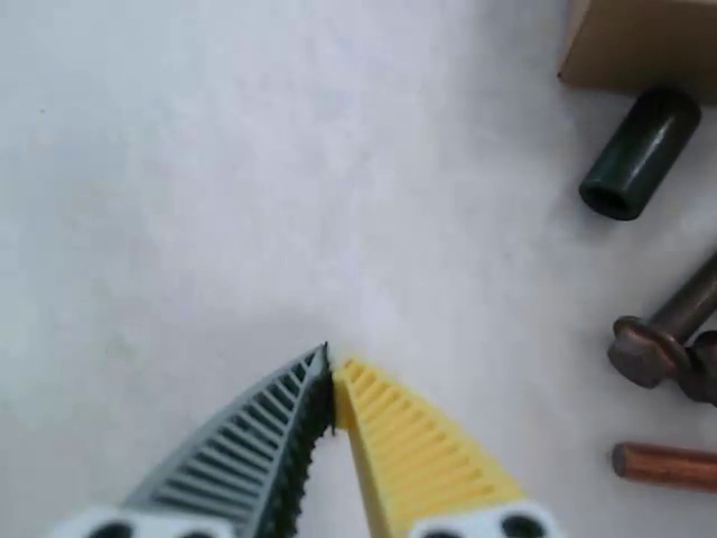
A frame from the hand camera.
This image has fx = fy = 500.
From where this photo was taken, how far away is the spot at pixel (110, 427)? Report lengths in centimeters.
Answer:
Maybe 15.6 centimeters.
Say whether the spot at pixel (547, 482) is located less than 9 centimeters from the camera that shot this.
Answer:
no
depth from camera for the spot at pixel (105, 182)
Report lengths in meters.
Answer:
The camera is 0.177 meters from the spot at pixel (105, 182).
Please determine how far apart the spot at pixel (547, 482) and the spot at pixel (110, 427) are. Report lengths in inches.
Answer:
Roughly 5.1 inches.
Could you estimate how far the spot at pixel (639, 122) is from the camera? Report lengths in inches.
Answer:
I'd say 5.9 inches.
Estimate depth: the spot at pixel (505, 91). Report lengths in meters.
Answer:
About 0.172 meters from the camera.
